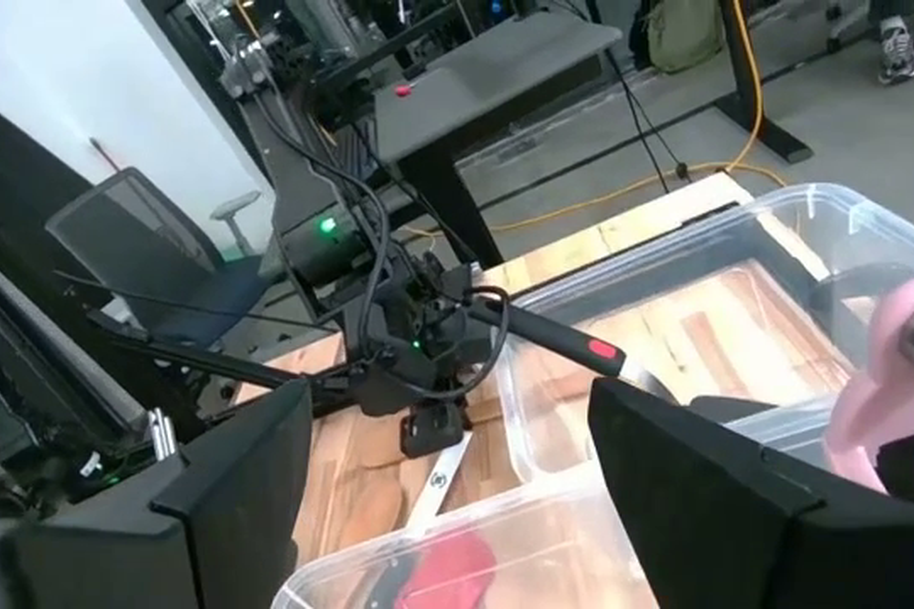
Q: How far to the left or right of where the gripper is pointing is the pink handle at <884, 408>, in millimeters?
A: right by 143mm
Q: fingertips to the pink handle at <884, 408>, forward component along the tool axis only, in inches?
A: roughly 2.2in
